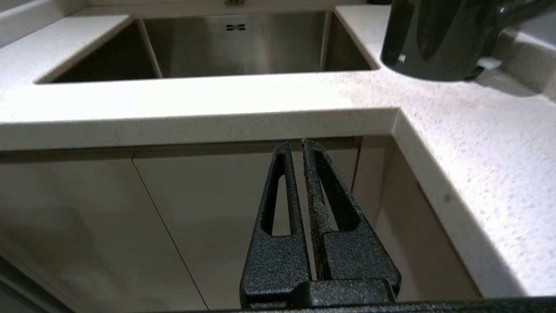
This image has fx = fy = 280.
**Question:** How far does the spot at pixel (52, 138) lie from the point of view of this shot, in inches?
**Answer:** 13.1 inches

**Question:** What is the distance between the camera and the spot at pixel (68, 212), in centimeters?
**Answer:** 42.9 centimeters

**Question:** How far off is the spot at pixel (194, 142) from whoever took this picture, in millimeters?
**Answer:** 340 millimeters

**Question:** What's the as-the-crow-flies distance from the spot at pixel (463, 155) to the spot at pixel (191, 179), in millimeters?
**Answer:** 322 millimeters

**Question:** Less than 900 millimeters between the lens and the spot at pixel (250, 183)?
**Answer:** yes

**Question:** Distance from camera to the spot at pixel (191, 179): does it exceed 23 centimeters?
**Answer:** yes

